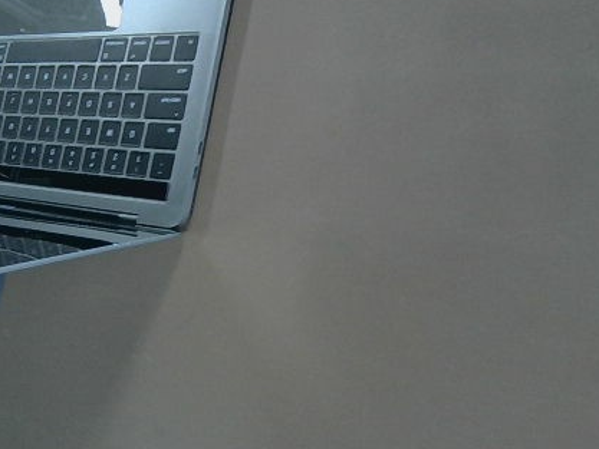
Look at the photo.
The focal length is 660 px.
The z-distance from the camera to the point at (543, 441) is 11 inches.
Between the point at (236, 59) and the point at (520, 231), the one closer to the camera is the point at (520, 231).
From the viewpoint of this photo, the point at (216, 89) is 16 inches away.
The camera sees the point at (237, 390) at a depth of 14 inches.
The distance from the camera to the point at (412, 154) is 13 inches.
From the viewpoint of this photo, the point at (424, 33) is 13 inches away.
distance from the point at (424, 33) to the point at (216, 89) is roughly 5 inches
